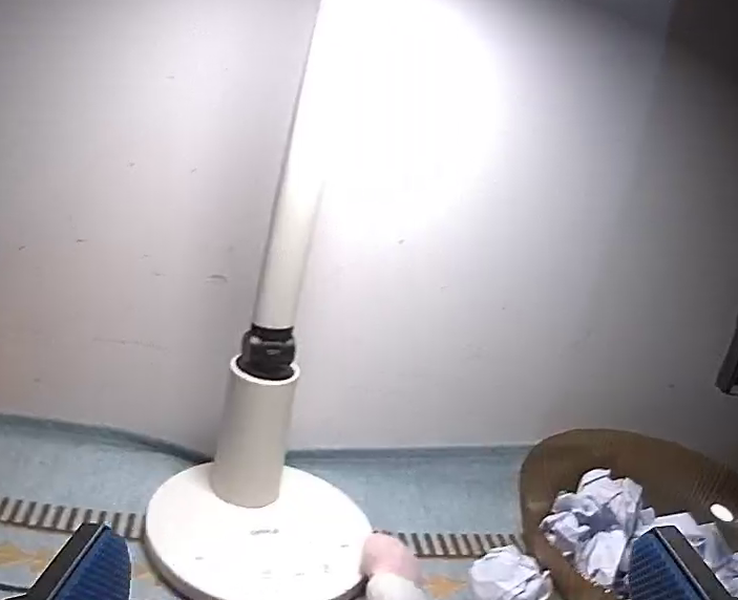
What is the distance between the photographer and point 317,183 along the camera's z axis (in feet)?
1.241

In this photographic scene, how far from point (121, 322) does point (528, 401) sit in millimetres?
346

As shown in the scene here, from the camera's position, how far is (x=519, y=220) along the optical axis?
494 mm

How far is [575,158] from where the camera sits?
48.6cm

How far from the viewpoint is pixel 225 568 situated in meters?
0.368

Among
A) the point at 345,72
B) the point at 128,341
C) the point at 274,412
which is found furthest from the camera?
the point at 128,341

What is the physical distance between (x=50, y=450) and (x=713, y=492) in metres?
0.573

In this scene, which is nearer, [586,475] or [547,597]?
[547,597]

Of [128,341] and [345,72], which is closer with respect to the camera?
[345,72]

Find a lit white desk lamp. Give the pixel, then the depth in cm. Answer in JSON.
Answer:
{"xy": [266, 550], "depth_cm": 39.3}

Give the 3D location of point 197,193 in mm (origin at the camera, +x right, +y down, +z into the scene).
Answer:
(-120, -76, 440)

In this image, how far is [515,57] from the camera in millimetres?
451

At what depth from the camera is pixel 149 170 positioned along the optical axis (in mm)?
428

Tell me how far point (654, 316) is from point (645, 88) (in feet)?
0.674

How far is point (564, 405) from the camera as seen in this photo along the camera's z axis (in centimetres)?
55.9

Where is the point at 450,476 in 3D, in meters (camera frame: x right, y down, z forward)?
(0.071, 0.152, 0.540)

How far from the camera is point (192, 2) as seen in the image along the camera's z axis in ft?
1.300

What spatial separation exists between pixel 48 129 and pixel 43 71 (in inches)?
1.65
